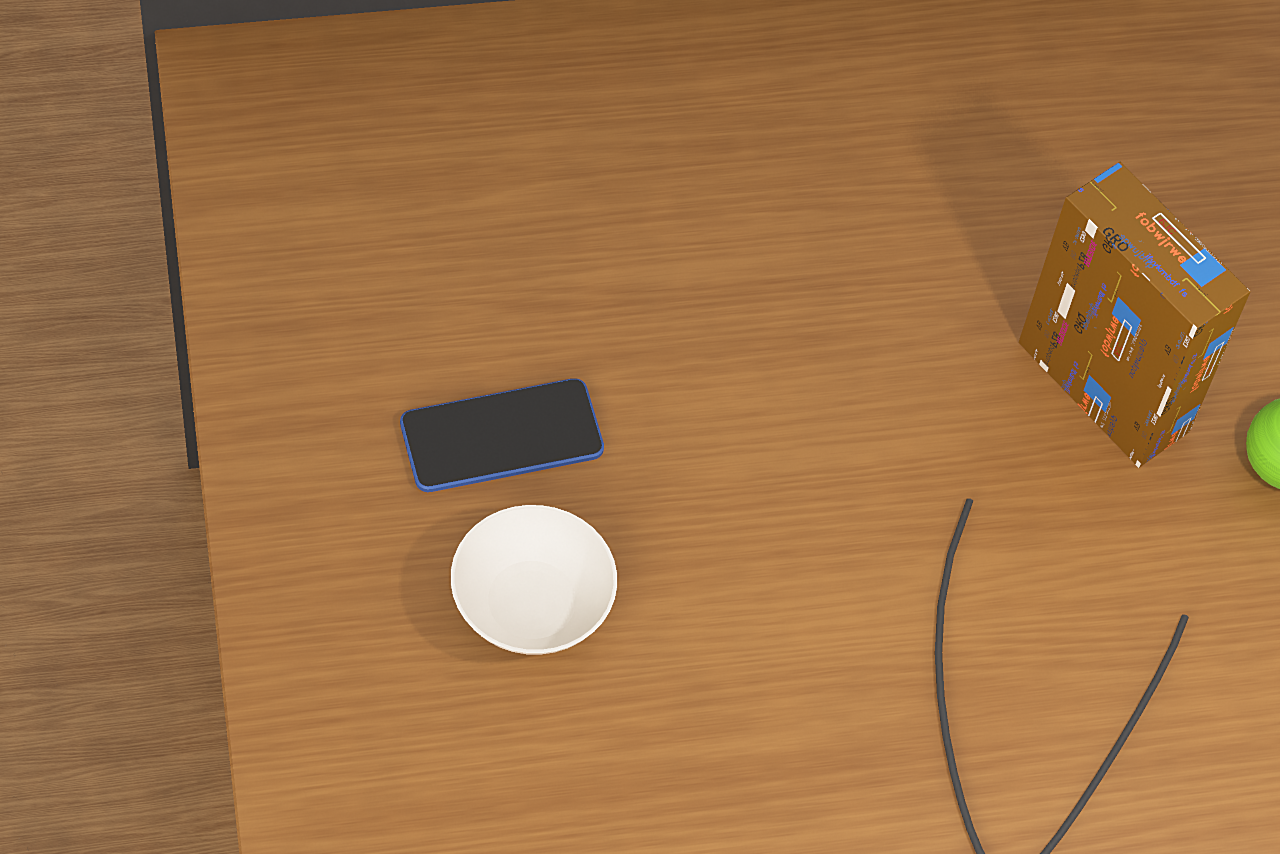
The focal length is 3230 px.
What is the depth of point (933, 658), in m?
2.588
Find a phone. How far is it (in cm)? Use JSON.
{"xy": [501, 435], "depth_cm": 265.3}
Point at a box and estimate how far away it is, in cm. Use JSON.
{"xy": [1131, 314], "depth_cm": 256.7}
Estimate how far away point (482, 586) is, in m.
2.582
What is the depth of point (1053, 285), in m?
2.643
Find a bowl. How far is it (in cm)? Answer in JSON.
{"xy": [533, 579], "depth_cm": 259.4}
